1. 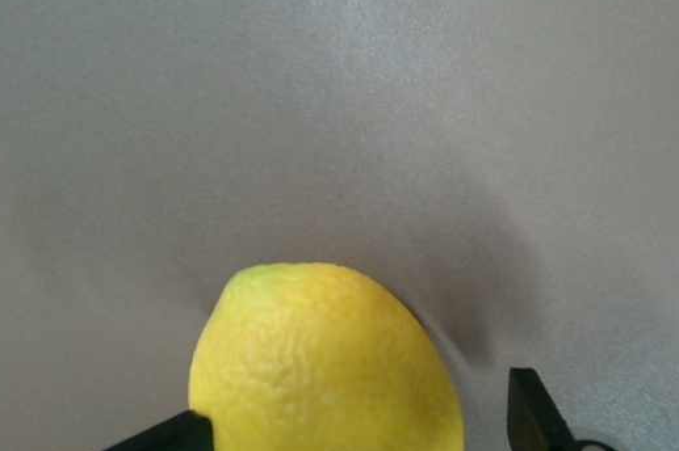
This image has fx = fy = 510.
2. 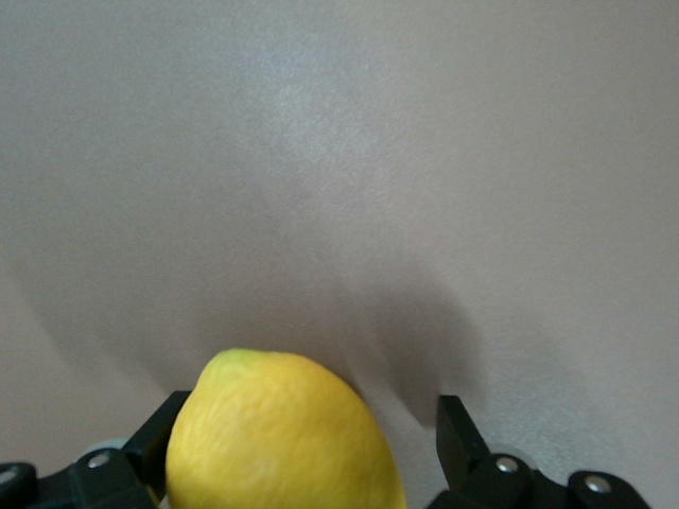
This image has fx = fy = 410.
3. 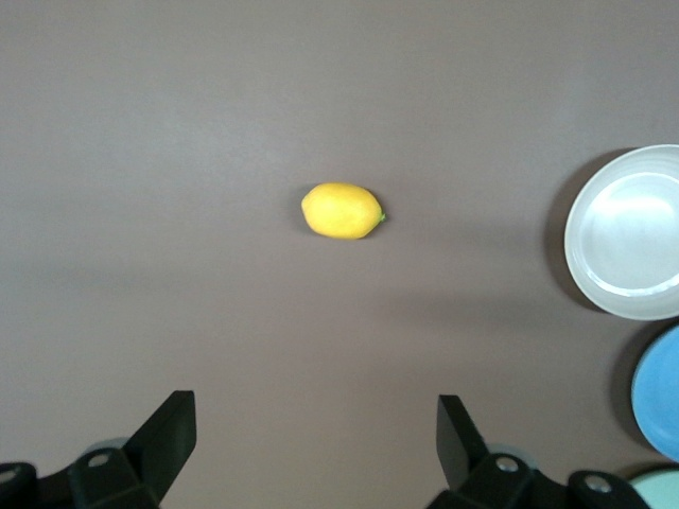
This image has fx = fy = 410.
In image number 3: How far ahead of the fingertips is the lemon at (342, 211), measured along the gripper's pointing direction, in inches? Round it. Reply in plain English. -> Estimated 11 inches.
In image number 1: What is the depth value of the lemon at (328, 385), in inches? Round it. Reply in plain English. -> I'd estimate 5 inches.
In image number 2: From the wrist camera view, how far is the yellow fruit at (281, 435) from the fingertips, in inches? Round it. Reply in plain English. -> I estimate 2 inches.
